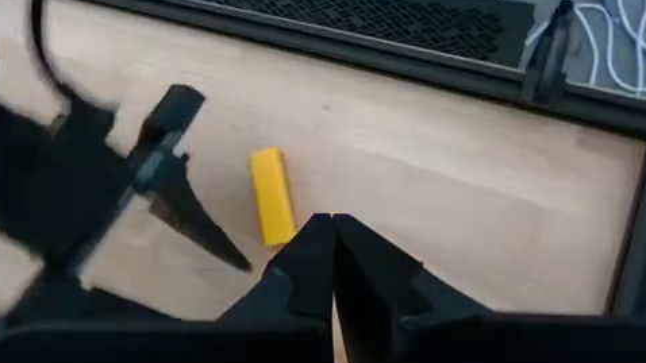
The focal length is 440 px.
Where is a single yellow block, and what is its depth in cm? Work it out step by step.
Position in the image: (272, 194)
Endpoints: (254, 200), (289, 194)
Apparent span = sqrt((289 - 254)^2 + (200 - 194)^2) = 36 px
Actual span: about 2.8 cm
Distance from the camera = focal length * actual span / apparent span = 440 * 2.8 / 36 = 34.2 cm
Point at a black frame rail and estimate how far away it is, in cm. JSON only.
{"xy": [323, 45], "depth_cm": 36.2}
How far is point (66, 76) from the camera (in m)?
0.450
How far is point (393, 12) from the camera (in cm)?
66.7
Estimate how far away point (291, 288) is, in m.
0.070
